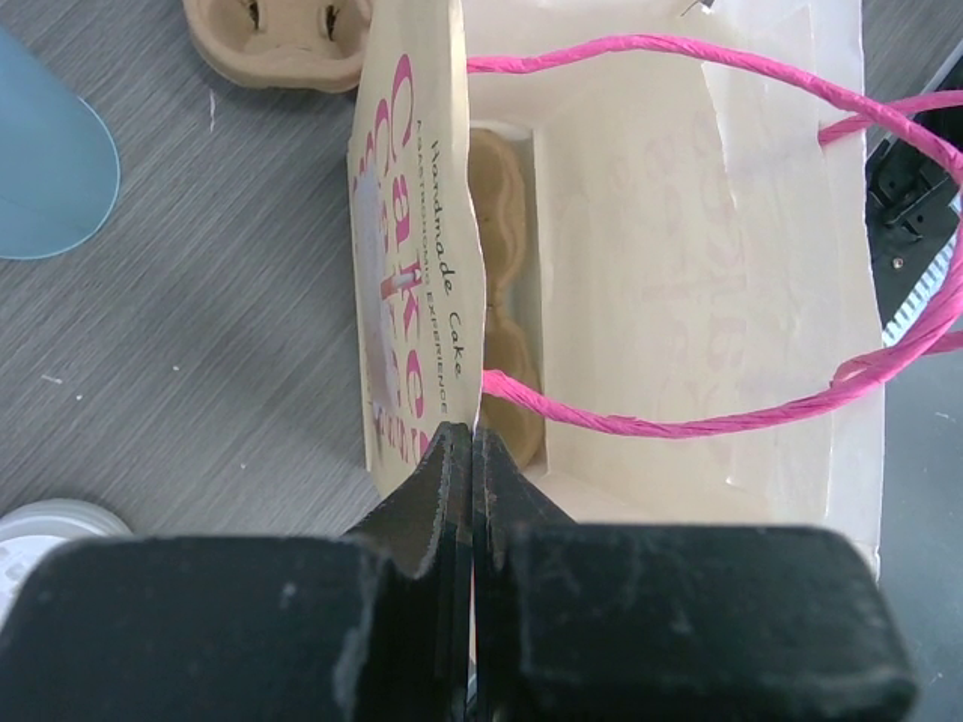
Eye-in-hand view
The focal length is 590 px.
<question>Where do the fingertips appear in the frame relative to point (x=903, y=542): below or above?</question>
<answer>In the frame, the fingertips are above point (x=903, y=542).</answer>
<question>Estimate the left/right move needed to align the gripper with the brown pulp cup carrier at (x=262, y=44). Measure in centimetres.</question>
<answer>About 12.5 cm left.</answer>
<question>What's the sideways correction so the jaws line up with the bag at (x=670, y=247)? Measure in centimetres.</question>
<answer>My estimate is 9.3 cm right.</answer>
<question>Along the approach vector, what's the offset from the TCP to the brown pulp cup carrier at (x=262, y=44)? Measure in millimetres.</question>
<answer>Roughly 288 mm ahead of the tips.</answer>
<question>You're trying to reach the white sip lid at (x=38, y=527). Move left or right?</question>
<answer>Hmm, left.</answer>
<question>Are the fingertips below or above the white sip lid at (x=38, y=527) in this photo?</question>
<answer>The fingertips appear above the white sip lid at (x=38, y=527) in the photo.</answer>
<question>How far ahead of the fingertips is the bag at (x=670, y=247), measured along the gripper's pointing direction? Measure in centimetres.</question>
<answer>13.8 cm.</answer>
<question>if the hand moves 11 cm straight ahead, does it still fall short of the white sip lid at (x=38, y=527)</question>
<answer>No</answer>
